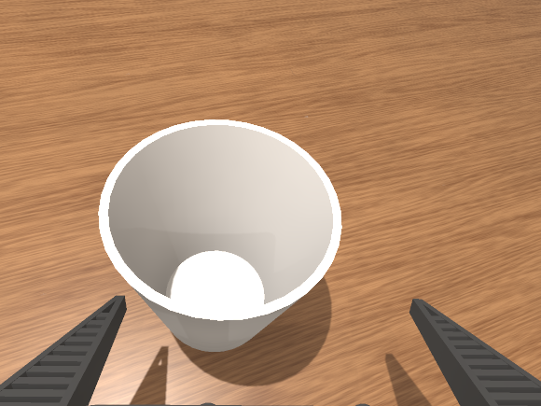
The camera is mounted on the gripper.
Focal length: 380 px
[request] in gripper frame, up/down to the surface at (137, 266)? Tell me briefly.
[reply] Roughly 0.6 cm up.
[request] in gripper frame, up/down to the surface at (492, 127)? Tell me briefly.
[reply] Roughly 2.2 cm up.
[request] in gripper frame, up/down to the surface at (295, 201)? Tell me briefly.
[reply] Roughly 2.5 cm up.
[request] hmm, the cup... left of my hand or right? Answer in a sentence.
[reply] The answer is left.
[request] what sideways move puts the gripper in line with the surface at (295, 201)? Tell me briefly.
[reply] For the surface at (295, 201): 1.3 cm right.
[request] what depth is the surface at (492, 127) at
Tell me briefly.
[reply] Somewhere near 30.8 cm.
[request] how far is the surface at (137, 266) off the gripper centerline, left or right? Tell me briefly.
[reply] Estimate: 5.1 cm left.
